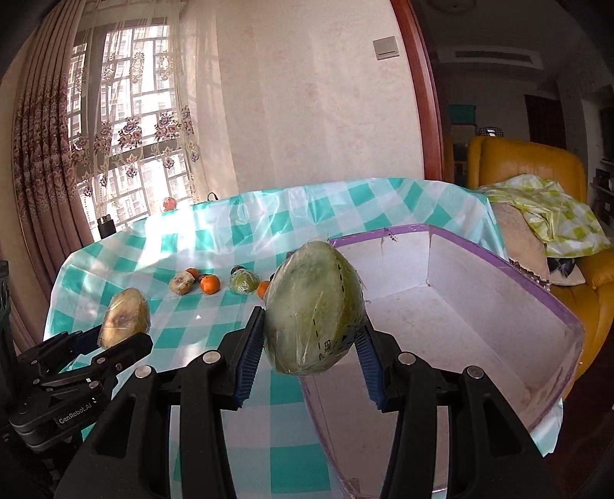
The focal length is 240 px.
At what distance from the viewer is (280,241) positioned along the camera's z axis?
59.7 centimetres

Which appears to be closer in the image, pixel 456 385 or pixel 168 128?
pixel 456 385

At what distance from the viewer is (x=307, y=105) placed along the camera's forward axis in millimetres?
879

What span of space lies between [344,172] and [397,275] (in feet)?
2.148

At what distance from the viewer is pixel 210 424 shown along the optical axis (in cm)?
4.6

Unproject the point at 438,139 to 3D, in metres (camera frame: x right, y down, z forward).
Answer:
(0.409, -0.361, 0.601)

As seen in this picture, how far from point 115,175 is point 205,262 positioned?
97.1cm

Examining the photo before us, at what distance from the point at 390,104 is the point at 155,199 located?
145.5 centimetres

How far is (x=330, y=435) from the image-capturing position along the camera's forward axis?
189mm

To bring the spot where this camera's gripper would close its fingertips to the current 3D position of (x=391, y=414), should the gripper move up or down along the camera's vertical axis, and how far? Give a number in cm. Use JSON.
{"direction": "down", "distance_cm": 13.3}

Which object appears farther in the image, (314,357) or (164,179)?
(164,179)

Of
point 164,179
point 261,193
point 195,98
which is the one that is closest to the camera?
point 261,193

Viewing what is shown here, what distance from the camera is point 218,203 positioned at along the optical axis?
0.590m

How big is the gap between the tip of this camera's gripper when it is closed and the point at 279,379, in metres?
0.187

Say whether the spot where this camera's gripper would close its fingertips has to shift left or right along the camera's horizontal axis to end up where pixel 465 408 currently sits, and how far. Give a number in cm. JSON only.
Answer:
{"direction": "right", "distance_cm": 4.8}

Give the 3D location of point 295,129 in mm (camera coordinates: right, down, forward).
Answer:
(-61, -575, 979)

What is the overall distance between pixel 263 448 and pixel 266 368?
117mm

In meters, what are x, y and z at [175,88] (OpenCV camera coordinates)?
(-0.812, -1.012, 1.004)

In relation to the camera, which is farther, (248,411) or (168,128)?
(168,128)

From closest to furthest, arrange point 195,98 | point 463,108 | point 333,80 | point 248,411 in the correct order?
point 248,411 → point 333,80 → point 195,98 → point 463,108

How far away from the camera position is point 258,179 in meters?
1.125

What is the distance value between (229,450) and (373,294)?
0.314 m

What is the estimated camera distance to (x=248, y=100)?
0.967 meters

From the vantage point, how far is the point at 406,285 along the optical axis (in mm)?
385

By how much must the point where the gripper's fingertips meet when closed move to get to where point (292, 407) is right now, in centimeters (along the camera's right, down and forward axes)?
(-1.9, 13.6, 9.9)

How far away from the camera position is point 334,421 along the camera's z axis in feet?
0.667

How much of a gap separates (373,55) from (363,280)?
2.594 ft
